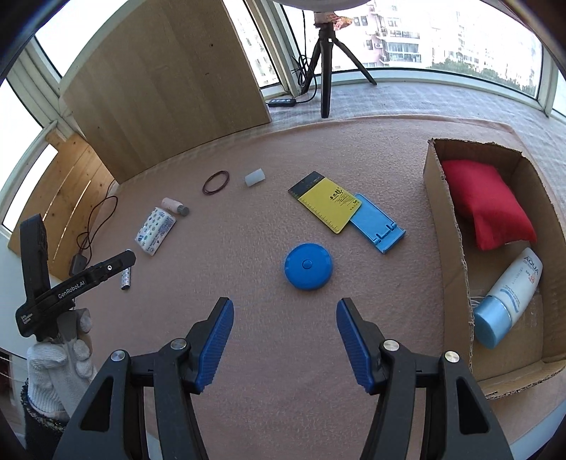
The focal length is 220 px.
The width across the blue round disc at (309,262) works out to 5 centimetres.
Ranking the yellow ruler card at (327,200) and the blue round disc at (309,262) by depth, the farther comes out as the yellow ruler card.
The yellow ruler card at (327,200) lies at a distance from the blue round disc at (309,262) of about 9 centimetres.
